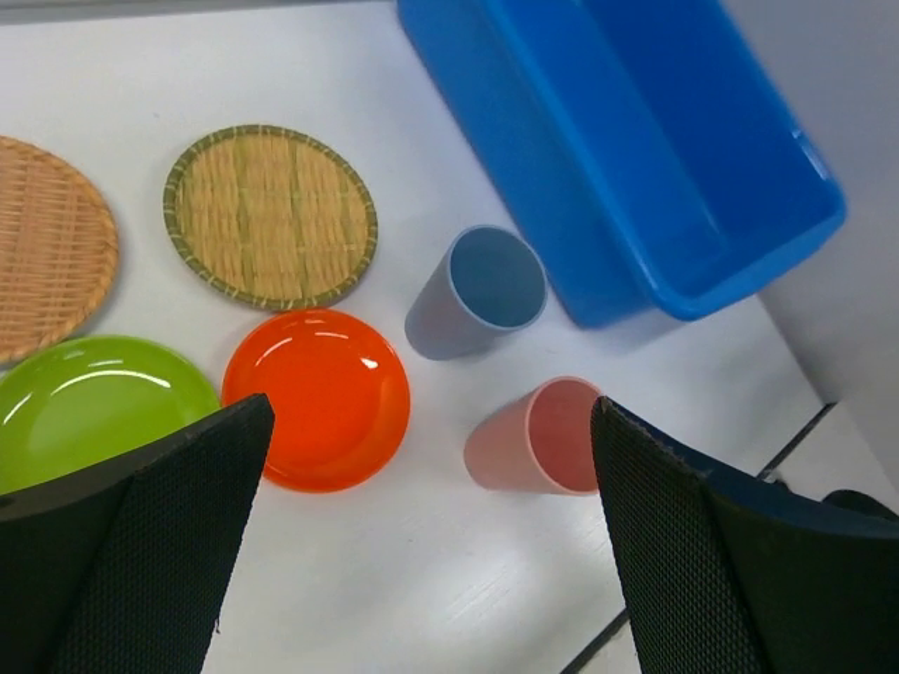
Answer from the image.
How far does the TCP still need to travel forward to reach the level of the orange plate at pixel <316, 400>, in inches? 6.5 inches.
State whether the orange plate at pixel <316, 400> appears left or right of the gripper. Left.
